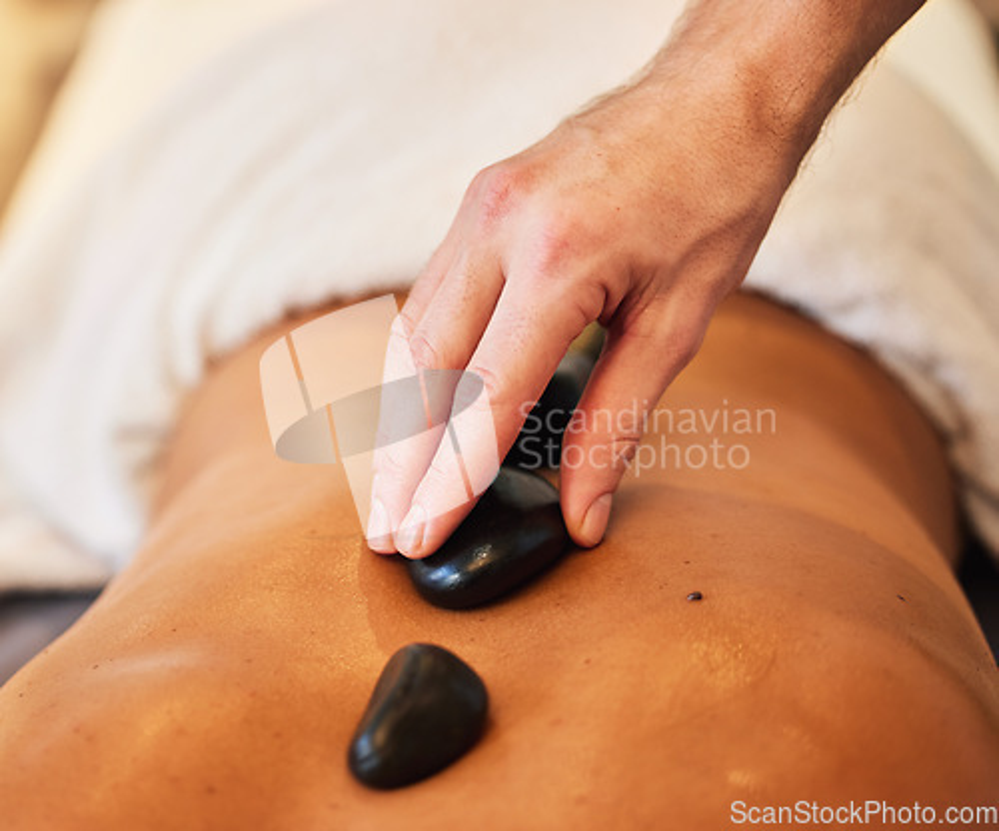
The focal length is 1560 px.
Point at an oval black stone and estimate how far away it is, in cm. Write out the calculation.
Location: (496, 544)
Edge pixels: (428, 600), (558, 494)
Apparent span = √((558 - 428)² + (600 - 494)²) = 168 px
Physical span ≈ 5.3 cm
Depth = focal length · physical span / apparent span = 1560 · 5.3 / 168 = 49.2 cm
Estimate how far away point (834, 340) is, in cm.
69.5
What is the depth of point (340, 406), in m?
0.624
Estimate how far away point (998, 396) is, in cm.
68.2
